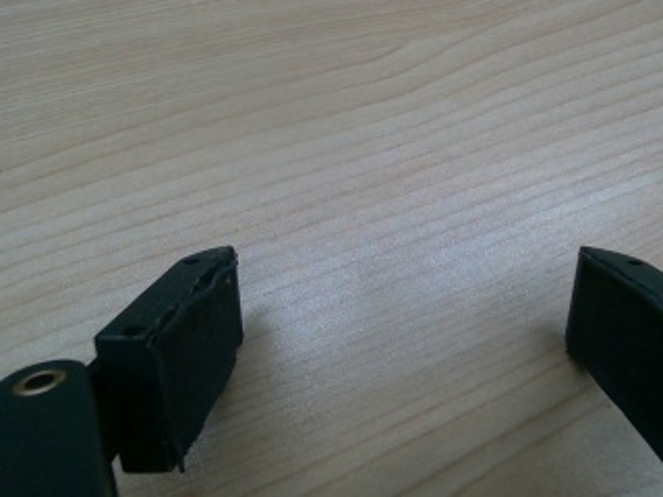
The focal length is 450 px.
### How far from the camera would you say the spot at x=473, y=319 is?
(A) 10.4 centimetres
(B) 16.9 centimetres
(A)

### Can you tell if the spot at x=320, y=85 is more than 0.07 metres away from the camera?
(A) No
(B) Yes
(B)

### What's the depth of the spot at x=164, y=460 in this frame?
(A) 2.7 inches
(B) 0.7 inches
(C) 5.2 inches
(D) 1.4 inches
(A)

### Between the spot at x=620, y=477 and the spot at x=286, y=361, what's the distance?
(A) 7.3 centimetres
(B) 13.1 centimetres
(A)

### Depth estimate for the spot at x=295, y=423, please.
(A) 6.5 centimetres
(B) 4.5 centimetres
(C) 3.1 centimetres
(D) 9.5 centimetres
(D)

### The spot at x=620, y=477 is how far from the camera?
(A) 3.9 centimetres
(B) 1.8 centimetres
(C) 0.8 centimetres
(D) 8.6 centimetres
(D)

